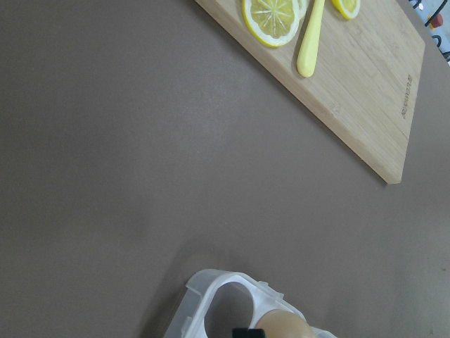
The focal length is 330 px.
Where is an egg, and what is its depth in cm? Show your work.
Position in the image: (278, 323)
Edge pixels: (256, 323), (307, 323)
Size in pixels = 307 - 256 = 51 px
Real size ≈ 3.6 cm
Depth = focal length * real size / size in pixels = 330 * 3.6 / 51 = 23.3 cm
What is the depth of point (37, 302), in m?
0.185
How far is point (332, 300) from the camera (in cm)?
33.3
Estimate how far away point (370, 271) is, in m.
0.376
